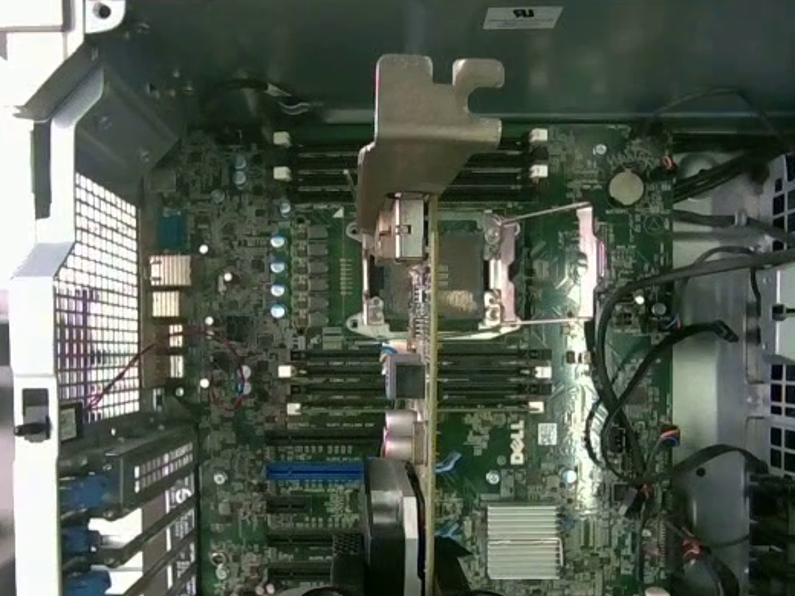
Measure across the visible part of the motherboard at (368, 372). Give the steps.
True size ≈ 25.0 cm
Endpoints: (164, 372), (589, 372)
Apparent size = 589 − 164 = 425 px
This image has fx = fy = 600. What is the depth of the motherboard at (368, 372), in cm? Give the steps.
Depth = focal length × true size ÷ apparent size = 600 × 25.0 ÷ 425 = 35.3 cm
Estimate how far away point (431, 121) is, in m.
0.111
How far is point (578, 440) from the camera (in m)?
0.358
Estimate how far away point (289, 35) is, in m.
0.261
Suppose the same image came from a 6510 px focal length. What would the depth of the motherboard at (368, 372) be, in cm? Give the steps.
Depth = focal length × true size ÷ apparent size = 6510 × 25.0 ÷ 425 = 382.9 cm
